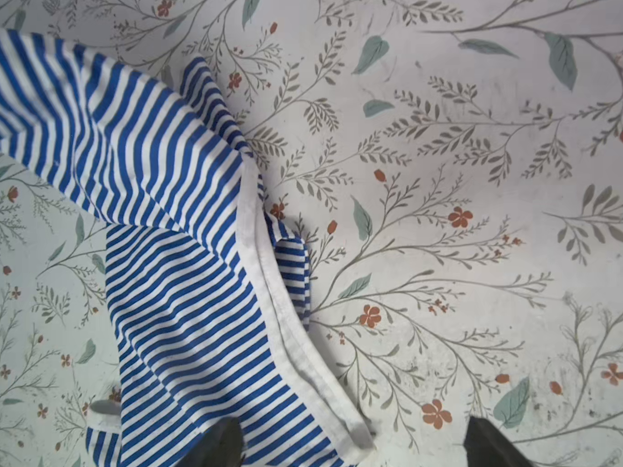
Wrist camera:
Distance the end effector must still advance to draw even with the striped cloth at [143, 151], in centimetres?
16.7 cm

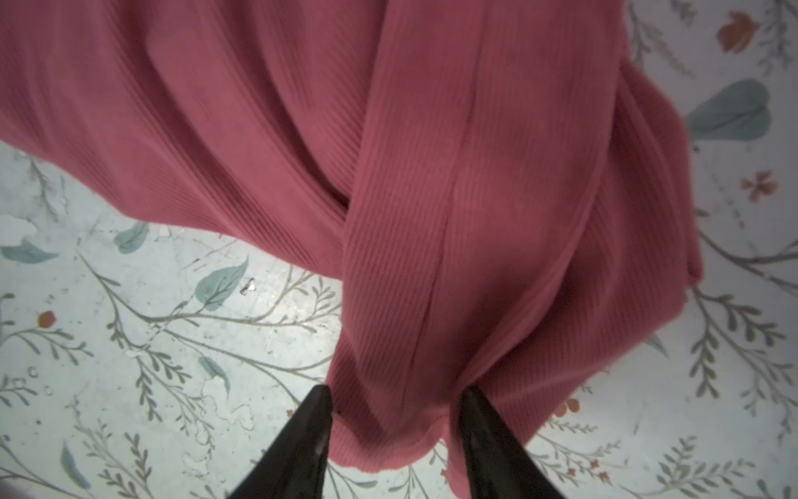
Distance the end effector must still advance to draw even with the red cloth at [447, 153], in centimetres?
1.6 cm

